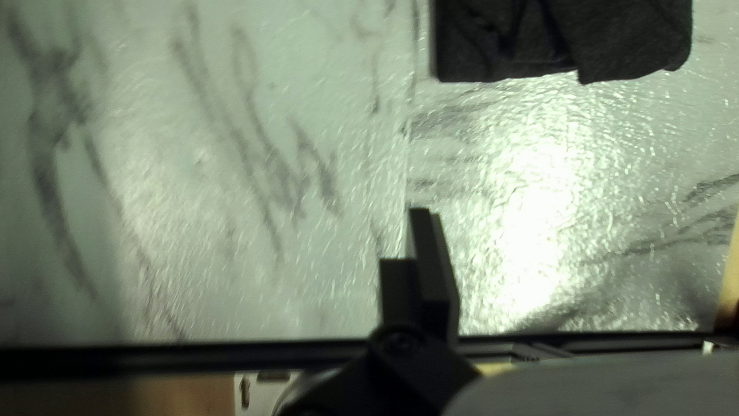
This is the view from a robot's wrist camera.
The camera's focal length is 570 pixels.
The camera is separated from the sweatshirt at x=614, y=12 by 40.2 centimeters.
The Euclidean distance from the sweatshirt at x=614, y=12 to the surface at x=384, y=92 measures 16.8 centimeters.
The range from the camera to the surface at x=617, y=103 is 49.5 centimeters.
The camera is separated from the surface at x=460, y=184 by 49.0 centimeters.
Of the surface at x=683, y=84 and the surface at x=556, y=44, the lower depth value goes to the surface at x=556, y=44.
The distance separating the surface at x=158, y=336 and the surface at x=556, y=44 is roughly 38.0 centimeters.
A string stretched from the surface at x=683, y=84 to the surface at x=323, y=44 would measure 30.1 centimeters.
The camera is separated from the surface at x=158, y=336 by 47.9 centimeters.
